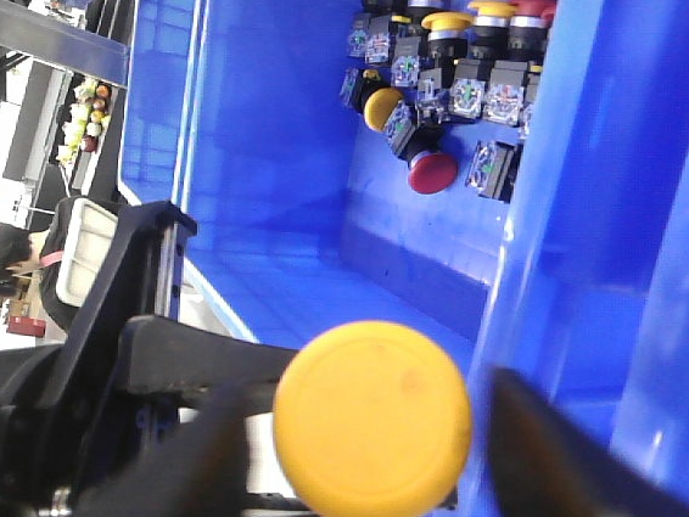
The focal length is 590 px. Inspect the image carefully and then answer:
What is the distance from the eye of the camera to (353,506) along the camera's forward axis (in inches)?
3.73

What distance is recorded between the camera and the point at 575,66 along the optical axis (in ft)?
0.46

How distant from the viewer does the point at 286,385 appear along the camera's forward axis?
0.335ft

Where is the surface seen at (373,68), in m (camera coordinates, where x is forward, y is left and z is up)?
(0.513, -0.025, 0.163)

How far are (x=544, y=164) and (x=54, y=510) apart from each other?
148mm

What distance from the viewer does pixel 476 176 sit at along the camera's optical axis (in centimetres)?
37.7

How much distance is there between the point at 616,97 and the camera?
152 mm

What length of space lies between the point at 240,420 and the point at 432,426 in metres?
0.03

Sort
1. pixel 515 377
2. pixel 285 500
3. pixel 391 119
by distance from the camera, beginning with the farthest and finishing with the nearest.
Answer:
pixel 391 119
pixel 285 500
pixel 515 377

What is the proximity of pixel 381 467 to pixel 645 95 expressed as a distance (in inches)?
4.69

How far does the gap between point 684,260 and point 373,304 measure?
0.35 metres

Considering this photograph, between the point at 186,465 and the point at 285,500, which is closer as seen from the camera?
the point at 186,465

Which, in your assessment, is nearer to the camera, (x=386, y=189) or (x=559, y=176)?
(x=559, y=176)

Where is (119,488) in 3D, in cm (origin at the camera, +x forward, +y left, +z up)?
(8.0, 2.9, -3.0)

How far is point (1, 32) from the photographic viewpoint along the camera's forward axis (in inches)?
31.85

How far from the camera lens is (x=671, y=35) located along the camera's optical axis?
0.15 meters

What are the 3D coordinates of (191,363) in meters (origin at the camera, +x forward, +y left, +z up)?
(0.159, 0.040, -0.028)

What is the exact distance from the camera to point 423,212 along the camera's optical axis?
46.1cm

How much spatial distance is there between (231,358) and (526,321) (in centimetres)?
8.0

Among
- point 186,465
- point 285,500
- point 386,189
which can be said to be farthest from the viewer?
point 386,189

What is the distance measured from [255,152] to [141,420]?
38.9 cm

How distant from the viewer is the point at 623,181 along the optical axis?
0.519 ft

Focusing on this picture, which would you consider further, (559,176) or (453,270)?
(453,270)
